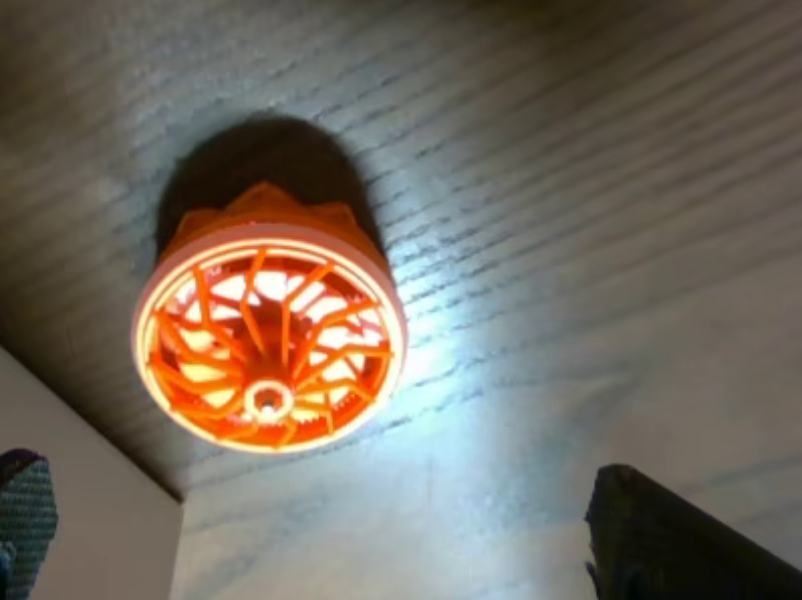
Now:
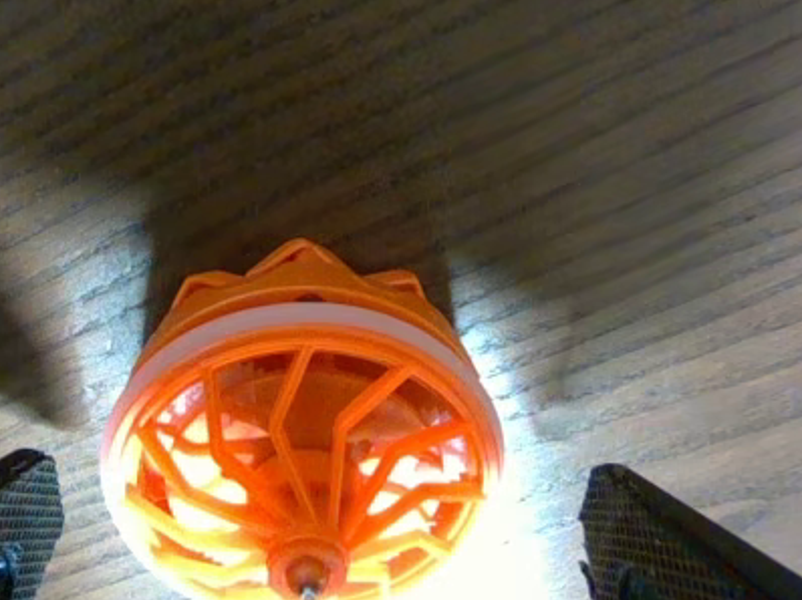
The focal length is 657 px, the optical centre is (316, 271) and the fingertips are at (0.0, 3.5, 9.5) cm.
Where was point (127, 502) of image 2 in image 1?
[150, 363]
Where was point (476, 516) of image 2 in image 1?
[391, 370]
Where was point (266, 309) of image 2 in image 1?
[236, 229]
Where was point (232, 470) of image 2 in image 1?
[219, 338]
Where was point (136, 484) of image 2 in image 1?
[155, 351]
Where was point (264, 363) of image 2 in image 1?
[236, 266]
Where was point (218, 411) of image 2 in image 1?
[207, 300]
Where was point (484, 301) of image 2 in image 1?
[400, 223]
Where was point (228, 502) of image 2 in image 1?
[217, 358]
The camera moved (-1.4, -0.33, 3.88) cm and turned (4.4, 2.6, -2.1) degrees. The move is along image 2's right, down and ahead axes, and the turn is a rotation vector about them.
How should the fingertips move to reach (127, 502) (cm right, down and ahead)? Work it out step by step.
Match in image 1: (150, 363)
Lens distortion: small
With the camera's turn undone = (150, 363) rotated by (-4.4, -2.6, 2.1) degrees = (111, 410)
Disparity in y = 410 - 502 = -92 px
Pixels from centre = 410 - 271 = 139 px
Depth = (focal length * move down - pixels from centre * move ahead) / disparity = (657 * (-0.33) - 139 * 3.88) / (-92) = (-216.81 - 539.32) / (-92) = -756.13 / (-92) = 8.2 cm
Right of the camera = (x - centre x) * depth / focal length = (127 - 316) * 8.2 / 657 = -2.4 cm
Down from the camera = (y - centre y) * depth / focal length = (502 - 271) * 8.2 / 657 = 2.9 cm
From the fingertips = (right, down, depth) - fingertips = (-2.4, 2.9, 8.2) - (0.0, 3.5, 9.5) = (-2.4, -0.6, -1.3) cm
Would closing now pinch that exact spot? maybe
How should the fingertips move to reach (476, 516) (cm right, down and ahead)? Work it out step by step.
Match in image 1: (391, 370)
Lens distortion: small
With the camera's turn undone = (391, 370) rotated by (-4.4, -2.6, 2.1) degrees = (357, 424)
Disparity in x = 357 - 476 = -119 px
Pixels from centre = 357 - 316 = 41 px
Depth = (focal length * move right - pixels from centre * move ahead) / disparity = (657 * (-1.4) - 41 * 3.88) / (-119) = (-919.8 - 159.08) / (-119) = -1078.88 / (-119) = 9.1 cm
Right of the camera = (x - centre x) * depth / focal length = (476 - 316) * 9.1 / 657 = 2.2 cm
Down from the camera = (y - centre y) * depth / focal length = (516 - 271) * 9.1 / 657 = 3.4 cm
From the fingertips = (right, down, depth) - fingertips = (2.2, 3.4, 9.1) - (0.0, 3.5, 9.5) = (2.2, -0.1, -0.4) cm
Would closing now pinch that exact spot? maybe
